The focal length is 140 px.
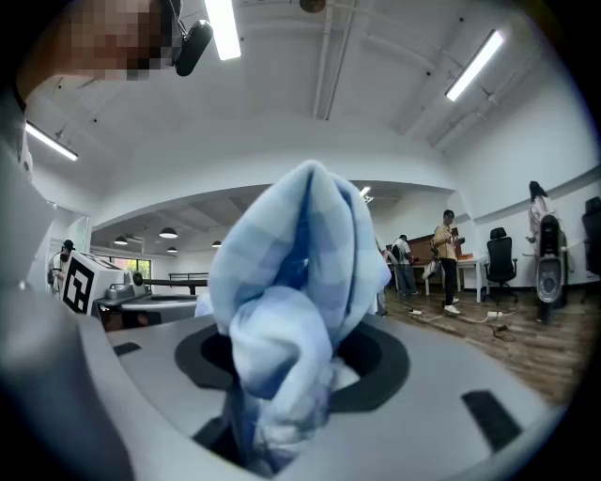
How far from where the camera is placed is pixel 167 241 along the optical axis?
17.541 ft

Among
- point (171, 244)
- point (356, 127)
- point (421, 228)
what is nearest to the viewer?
point (356, 127)

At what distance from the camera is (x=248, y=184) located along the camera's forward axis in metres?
1.603

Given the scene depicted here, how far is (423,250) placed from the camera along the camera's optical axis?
2884 mm

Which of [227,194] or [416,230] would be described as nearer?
[227,194]

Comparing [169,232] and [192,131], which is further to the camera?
[169,232]

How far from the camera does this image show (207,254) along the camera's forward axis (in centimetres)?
566.0

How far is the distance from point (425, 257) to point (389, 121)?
3140 millimetres

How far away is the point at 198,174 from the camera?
1608 mm

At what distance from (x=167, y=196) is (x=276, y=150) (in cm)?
166.6

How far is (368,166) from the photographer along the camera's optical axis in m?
1.720

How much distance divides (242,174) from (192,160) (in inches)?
35.34

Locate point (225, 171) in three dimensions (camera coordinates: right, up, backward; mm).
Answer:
(-916, 884, -1622)

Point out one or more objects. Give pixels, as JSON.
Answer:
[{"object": "garment", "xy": [295, 281]}]

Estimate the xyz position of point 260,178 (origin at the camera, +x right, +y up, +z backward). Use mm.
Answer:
(-441, 753, -1622)

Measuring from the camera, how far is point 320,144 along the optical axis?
1743 mm

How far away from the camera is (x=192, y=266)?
5550 mm

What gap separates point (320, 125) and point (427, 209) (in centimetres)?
309.1
